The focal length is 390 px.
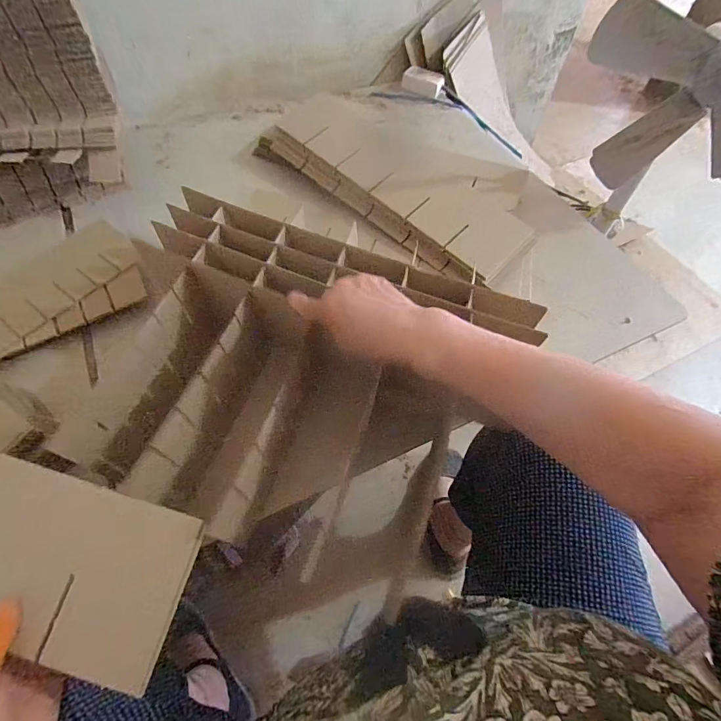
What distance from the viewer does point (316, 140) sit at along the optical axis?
26.19 inches

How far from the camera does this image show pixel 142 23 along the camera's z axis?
2.132 feet

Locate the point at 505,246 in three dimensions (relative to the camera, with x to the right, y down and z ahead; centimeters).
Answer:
(21.5, -16.9, 57.5)

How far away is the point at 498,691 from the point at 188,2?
3.210 ft

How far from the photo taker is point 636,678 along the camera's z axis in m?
0.191

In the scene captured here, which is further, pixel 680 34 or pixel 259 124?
pixel 259 124

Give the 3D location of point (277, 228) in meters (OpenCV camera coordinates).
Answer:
(-0.099, -0.156, 0.460)

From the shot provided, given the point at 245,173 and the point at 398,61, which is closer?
the point at 245,173

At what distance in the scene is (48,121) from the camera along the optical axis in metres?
0.571

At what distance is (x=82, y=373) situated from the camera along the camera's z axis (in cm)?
48.9

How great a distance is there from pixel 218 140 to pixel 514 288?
62.9 cm

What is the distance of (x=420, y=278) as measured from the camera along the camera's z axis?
440mm

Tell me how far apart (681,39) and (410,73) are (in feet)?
1.669

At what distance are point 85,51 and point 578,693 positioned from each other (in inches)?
33.15

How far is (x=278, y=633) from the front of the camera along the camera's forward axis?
2.223ft

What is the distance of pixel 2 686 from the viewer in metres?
0.259

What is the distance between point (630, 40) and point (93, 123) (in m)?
0.785

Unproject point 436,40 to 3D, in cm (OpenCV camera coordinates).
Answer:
(16.5, -69.7, 84.5)

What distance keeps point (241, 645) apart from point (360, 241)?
0.709 metres

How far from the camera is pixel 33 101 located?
553 mm

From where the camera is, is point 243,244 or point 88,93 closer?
point 243,244

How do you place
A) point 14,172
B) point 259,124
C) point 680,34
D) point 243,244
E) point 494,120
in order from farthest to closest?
1. point 494,120
2. point 259,124
3. point 14,172
4. point 680,34
5. point 243,244

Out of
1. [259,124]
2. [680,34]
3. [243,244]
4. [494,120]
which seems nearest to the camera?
[243,244]
